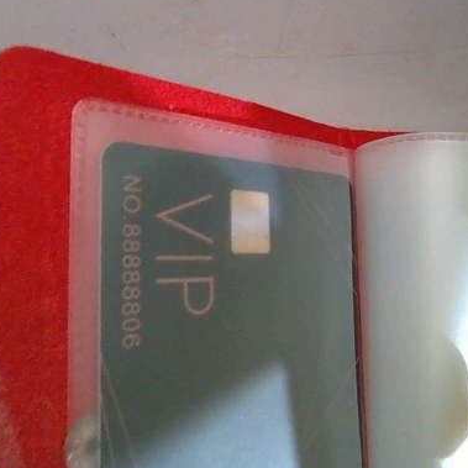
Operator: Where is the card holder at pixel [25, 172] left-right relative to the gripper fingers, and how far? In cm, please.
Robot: left: 3.4 centimetres
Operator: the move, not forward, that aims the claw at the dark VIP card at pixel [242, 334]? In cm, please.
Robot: left: 0.7 centimetres, up: 2.1 centimetres
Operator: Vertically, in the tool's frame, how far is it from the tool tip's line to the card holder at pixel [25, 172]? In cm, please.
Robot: up: 5.1 centimetres
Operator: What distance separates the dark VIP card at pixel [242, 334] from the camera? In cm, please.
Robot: 7.9 centimetres
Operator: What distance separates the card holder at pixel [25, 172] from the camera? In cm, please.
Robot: 6.2 centimetres
